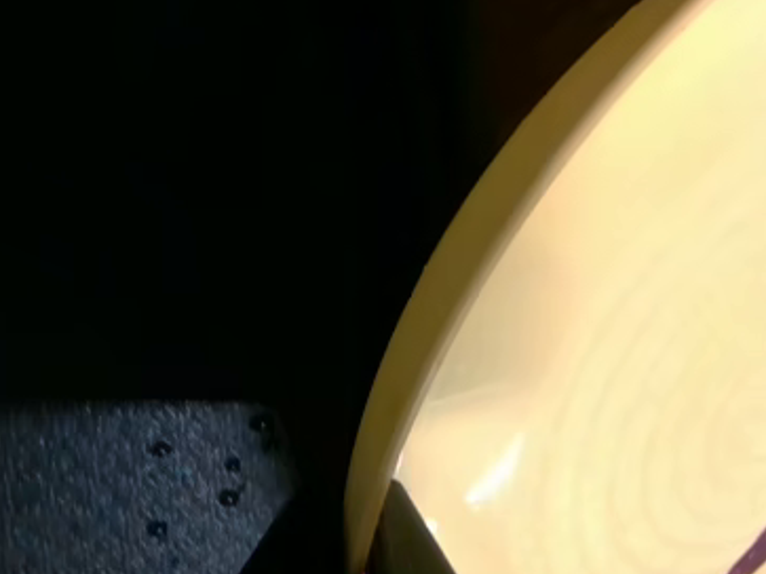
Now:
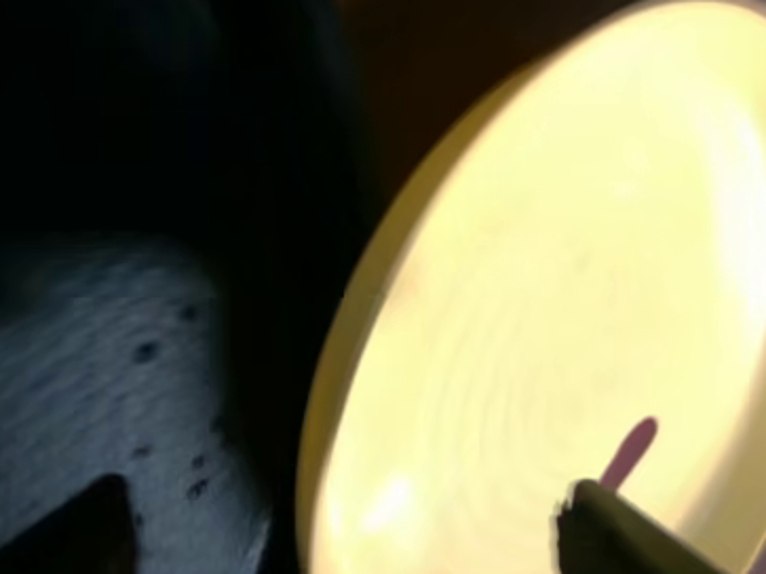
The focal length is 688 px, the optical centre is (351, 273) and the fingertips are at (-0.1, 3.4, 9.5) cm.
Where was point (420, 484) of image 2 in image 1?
[522, 513]
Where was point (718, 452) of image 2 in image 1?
out of view
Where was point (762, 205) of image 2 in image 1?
out of view
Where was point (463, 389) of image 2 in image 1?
[589, 401]
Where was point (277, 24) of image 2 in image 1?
out of view
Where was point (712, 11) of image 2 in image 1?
out of view
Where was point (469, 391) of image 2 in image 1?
[597, 404]
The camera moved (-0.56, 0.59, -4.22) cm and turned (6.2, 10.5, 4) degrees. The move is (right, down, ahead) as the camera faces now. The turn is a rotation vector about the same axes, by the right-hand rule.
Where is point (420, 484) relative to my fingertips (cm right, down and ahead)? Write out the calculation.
In image 1: (522, 513)
Lens distortion: small
Without the rotation = (522, 513) rotated by (-6.2, -10.5, -4) degrees = (416, 583)
Disparity in y = 583 − 484 = 99 px
Pixels from centre = 583 − 273 = 310 px
Depth = (focal length × move down − pixels from centre × move ahead) / disparity = (688 × 0.59 − 310 × (-4.22)) / 99 = (405.92 − (-1308.2)) / 99 = 1714.12 / 99 = 17.3 cm
Right of the camera = (x − centre x) × depth / focal length = (420 − 351) × 17.3 / 688 = 1.7 cm
Down from the camera = (y − centre y) × depth / focal length = (484 − 273) × 17.3 / 688 = 5.3 cm
From the fingertips = (right, down, depth) − fingertips = (1.7, 5.3, 17.3) − (-0.1, 3.4, 9.5) = (1.8, 1.9, 7.8) cm
Would closing now pinch that exact spot? no
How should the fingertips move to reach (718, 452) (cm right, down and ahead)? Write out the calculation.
In image 1: out of view, so can't triangulate
Estimated depth ≈ 21.5 cm
Right of the camera ≈ 11.6 cm
Down from the camera ≈ 5.7 cm
From the fingertips = (right, down, depth) − fingertips = (11.6, 5.7, 21.5) − (-0.1, 3.4, 9.5) = (11.7, 2.3, 12.0) cm
Would closing now pinch that exact spot? no
